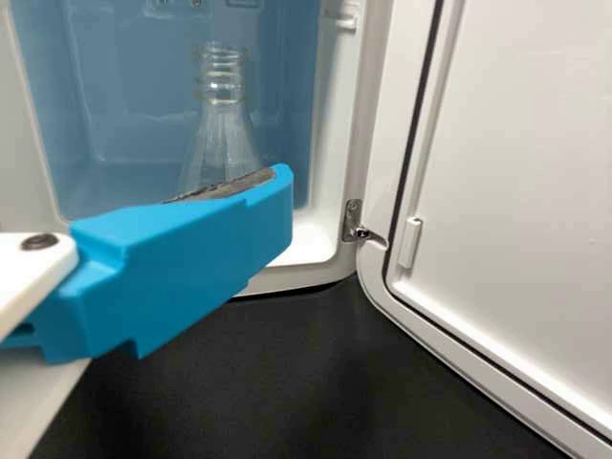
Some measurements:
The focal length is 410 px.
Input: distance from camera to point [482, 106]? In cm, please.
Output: About 20.6 centimetres from the camera.
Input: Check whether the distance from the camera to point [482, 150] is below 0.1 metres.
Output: No.
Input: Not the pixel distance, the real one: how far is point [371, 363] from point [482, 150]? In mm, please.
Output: Approximately 142 millimetres.
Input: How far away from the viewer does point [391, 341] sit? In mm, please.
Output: Point [391, 341] sits about 279 millimetres away.
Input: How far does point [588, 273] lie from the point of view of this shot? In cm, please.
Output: Roughly 18.7 centimetres.
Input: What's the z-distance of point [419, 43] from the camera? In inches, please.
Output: That's 8.6 inches.
